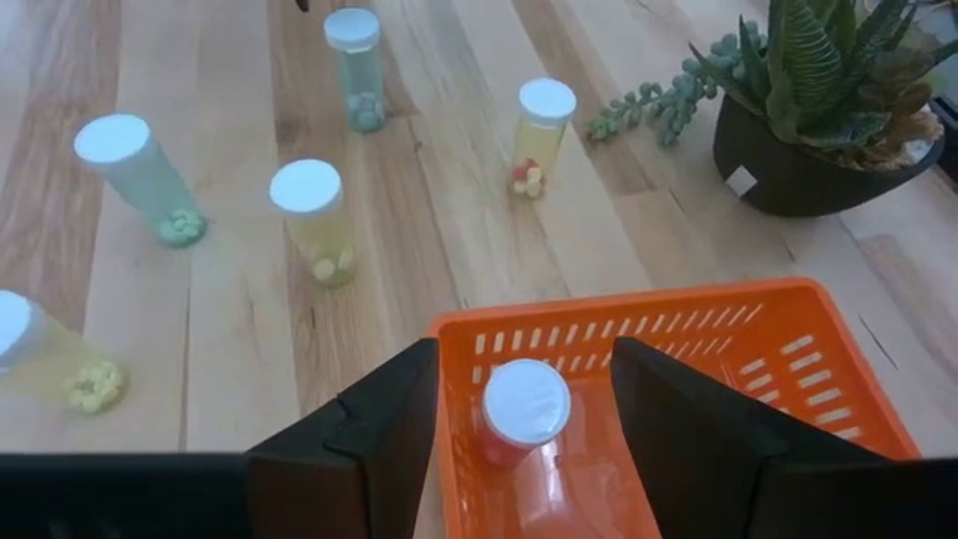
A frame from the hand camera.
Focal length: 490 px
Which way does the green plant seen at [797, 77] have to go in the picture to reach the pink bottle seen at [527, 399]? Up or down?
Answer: down
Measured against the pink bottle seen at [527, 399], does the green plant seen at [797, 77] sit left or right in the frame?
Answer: right
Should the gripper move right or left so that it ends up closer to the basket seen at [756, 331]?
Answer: right
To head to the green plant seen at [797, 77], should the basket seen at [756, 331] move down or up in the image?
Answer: up
